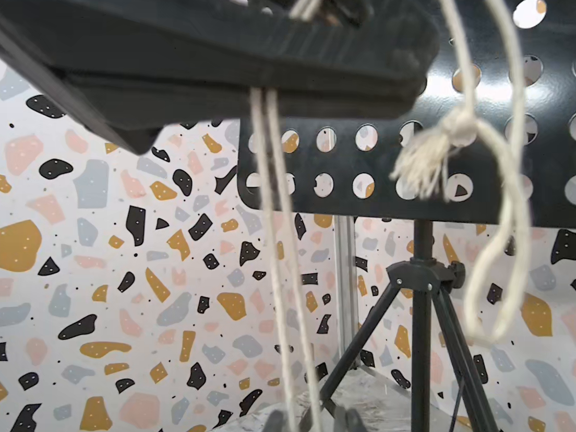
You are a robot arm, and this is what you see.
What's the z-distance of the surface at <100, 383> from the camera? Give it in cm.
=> 55.4 cm.
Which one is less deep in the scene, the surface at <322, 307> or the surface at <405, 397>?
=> The surface at <405, 397> is in front.
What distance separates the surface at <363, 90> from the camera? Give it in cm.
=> The depth is 7.1 cm.
